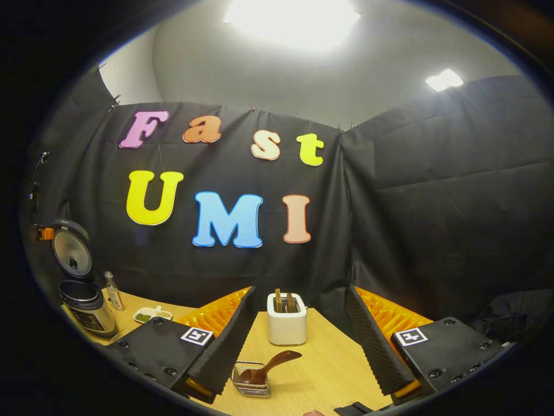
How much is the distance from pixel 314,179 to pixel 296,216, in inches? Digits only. 12.5
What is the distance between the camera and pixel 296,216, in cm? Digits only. 110.2
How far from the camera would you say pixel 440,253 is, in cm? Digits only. 55.0
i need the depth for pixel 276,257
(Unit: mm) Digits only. 1005
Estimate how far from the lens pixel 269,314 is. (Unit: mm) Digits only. 490
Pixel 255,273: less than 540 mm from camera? No.
